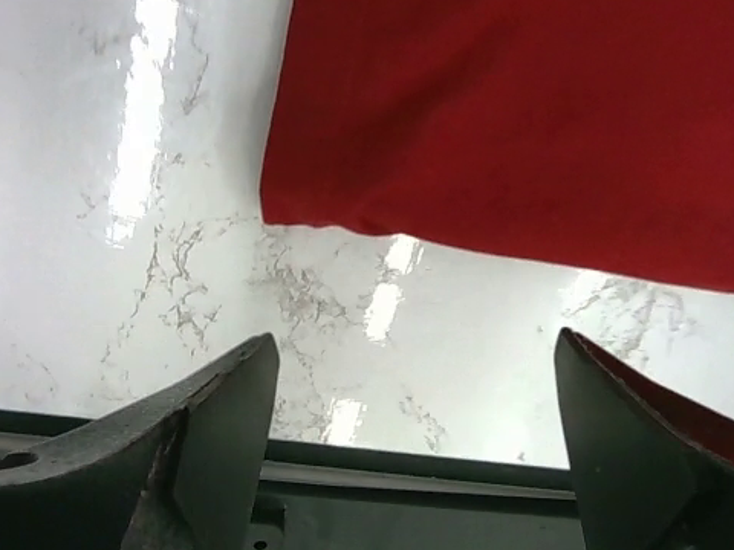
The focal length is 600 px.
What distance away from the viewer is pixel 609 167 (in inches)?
9.21

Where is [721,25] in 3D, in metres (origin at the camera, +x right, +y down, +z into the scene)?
(0.132, -0.094, 0.211)

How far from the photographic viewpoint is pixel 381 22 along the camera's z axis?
7.77 inches

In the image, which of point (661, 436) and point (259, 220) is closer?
point (661, 436)

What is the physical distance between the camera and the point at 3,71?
198 millimetres

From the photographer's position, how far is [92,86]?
0.203m

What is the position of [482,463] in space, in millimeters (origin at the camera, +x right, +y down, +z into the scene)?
(60, 98, 308)

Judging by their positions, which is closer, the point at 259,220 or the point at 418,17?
the point at 418,17

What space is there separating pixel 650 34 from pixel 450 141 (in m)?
0.084

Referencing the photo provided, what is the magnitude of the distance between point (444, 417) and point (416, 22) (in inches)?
7.05

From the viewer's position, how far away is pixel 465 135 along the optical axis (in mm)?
219

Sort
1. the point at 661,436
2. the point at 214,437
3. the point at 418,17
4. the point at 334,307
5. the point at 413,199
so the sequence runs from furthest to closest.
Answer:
1. the point at 334,307
2. the point at 413,199
3. the point at 418,17
4. the point at 214,437
5. the point at 661,436

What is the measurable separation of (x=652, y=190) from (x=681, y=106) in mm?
35

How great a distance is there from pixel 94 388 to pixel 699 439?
0.238 m

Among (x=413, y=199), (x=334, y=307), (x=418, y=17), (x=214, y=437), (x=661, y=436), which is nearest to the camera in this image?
(x=661, y=436)

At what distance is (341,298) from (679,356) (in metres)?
0.177

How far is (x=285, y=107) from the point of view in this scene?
0.676ft

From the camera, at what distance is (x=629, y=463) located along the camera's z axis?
94 mm

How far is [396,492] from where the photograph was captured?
1.010 feet

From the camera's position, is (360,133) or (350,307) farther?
(350,307)

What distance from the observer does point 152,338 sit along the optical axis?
0.814 feet

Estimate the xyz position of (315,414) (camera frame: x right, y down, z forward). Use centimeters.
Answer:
(-2.3, 6.4, 27.7)

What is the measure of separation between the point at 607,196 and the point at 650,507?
179 mm
